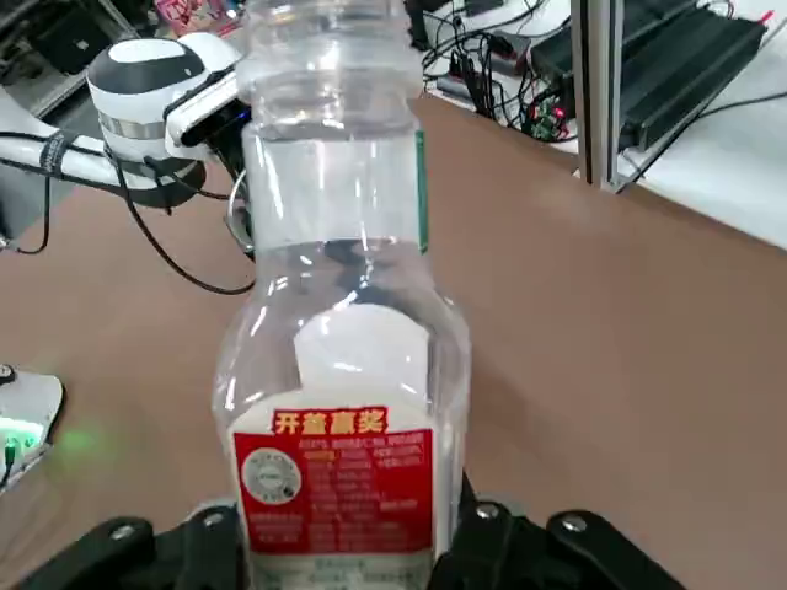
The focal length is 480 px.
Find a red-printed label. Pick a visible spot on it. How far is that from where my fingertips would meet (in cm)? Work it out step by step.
Where the fingertips would meet: pixel (368, 464), depth ~ 15.6 cm
Red-printed label: pixel (332, 484), depth ~ 9.6 cm
Ahead = object depth - fingertip depth = 9.6 - 15.6 = -6.0 cm
Right of the fingertips ~ -0.4 cm
Down from the fingertips ~ -1.7 cm
Distance = sqrt(ahead**2 + right**2 + down**2) = sqrt((-6.0)**2 + (-0.4)**2 + (-1.7)**2) = 6.2 cm
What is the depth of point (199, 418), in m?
0.77
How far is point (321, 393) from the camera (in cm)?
9.4
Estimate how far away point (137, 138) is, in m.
0.48
